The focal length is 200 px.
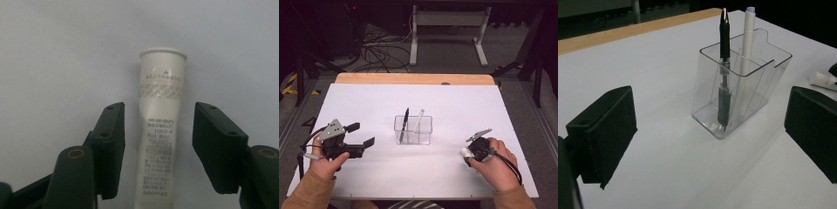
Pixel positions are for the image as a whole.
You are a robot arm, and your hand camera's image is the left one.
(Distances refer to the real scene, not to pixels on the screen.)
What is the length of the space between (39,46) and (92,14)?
38mm

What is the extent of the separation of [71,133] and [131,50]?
6.3cm

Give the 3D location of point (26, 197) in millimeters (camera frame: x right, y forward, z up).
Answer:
(-33, 59, -27)

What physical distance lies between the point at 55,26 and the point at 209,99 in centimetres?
10.7

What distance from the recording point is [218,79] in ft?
0.425

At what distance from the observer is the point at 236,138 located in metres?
0.068

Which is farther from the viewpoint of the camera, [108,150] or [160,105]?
[160,105]

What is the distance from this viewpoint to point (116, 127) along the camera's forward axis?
0.074m

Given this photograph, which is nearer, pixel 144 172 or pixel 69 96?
pixel 144 172

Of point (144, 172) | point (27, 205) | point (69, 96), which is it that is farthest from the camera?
point (69, 96)

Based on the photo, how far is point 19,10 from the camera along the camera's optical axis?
12.6 centimetres

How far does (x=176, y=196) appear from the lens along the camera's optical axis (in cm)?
11.9

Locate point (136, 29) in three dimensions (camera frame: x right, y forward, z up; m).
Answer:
(-0.002, 0.130, 0.048)

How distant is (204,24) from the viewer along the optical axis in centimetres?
13.3

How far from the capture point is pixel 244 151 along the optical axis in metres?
0.069

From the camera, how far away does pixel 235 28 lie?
0.134m

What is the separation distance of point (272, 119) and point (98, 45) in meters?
0.119
